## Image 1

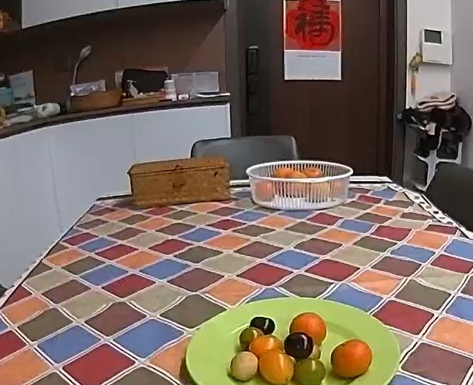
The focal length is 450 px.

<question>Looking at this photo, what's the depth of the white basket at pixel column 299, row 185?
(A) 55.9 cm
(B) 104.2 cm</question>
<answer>(B)</answer>
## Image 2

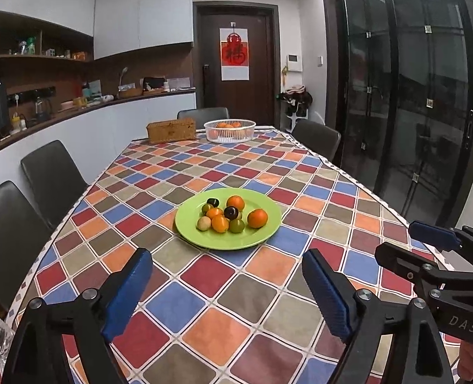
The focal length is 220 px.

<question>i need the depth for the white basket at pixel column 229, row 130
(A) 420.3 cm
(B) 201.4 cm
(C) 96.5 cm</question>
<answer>(C)</answer>
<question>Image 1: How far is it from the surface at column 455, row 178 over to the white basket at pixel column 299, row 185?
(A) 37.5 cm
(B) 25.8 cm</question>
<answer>(A)</answer>
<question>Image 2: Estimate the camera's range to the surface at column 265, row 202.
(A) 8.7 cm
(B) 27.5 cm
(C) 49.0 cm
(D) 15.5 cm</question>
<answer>(C)</answer>
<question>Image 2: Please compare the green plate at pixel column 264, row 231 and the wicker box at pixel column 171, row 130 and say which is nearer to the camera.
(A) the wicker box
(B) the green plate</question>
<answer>(B)</answer>
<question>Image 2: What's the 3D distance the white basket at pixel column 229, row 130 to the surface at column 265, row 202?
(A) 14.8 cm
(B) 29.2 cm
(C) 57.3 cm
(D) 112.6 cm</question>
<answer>(C)</answer>
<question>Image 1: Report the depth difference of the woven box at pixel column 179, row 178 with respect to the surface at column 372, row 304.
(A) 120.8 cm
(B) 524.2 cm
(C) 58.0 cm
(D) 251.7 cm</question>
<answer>(C)</answer>
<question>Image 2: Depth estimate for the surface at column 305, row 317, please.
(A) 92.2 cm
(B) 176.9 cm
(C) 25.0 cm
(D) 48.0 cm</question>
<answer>(C)</answer>
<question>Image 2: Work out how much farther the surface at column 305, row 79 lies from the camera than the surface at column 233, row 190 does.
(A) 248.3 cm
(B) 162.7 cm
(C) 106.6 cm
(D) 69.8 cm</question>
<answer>(B)</answer>
